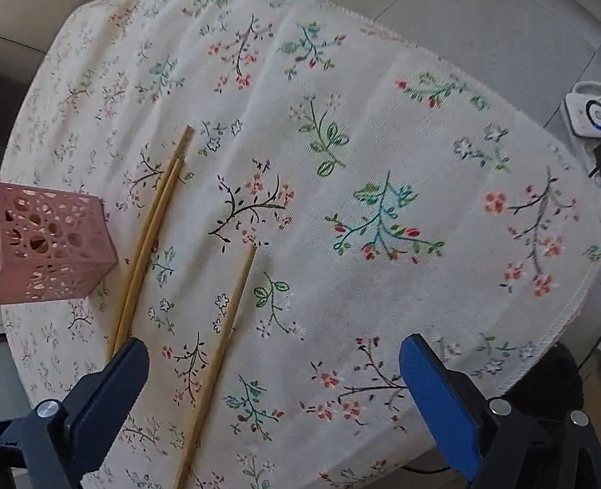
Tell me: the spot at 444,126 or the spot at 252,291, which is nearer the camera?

The spot at 444,126.

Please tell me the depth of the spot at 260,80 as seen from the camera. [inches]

Roughly 7.0 inches.

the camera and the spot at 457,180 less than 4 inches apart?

No.

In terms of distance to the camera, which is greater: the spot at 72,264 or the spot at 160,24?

The spot at 160,24.

